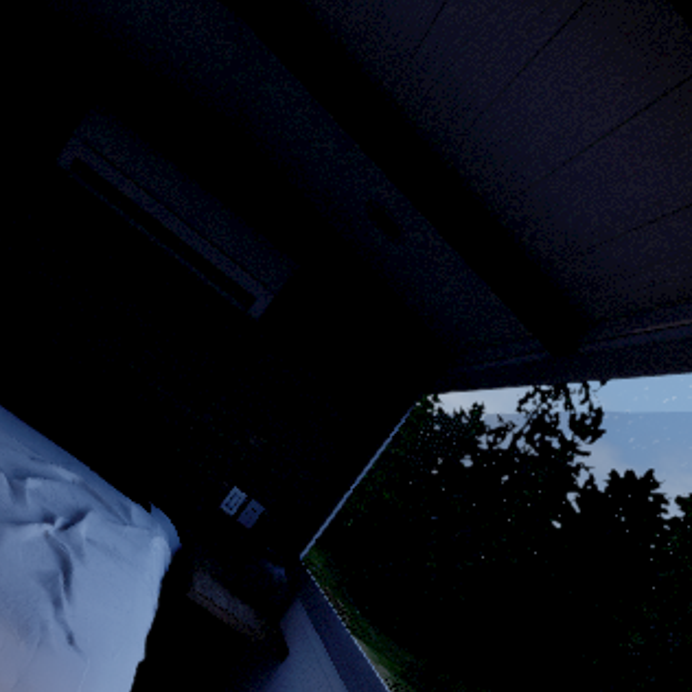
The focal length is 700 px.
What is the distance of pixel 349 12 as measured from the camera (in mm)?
1982

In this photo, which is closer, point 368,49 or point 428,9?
point 428,9

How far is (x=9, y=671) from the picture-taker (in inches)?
40.5

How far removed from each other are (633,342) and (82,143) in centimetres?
244

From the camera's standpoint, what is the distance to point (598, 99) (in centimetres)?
155

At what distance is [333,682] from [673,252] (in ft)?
4.74

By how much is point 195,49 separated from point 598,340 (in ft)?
5.96

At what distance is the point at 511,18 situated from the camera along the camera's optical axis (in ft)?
5.16

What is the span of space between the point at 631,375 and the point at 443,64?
0.88 meters

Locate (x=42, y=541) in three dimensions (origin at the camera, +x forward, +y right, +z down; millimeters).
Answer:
(1565, -719, 469)

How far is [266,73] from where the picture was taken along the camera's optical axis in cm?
263

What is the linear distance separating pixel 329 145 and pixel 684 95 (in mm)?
1474

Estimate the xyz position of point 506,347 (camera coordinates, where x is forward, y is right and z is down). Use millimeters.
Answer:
(2753, 608, 29)

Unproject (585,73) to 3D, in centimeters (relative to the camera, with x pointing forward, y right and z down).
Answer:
(153, 47, -52)

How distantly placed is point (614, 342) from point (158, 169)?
6.95ft

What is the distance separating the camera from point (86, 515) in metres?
1.95

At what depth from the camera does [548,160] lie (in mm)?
1808

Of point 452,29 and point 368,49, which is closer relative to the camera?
point 452,29

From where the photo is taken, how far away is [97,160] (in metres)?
3.17

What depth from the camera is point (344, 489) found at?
333 cm
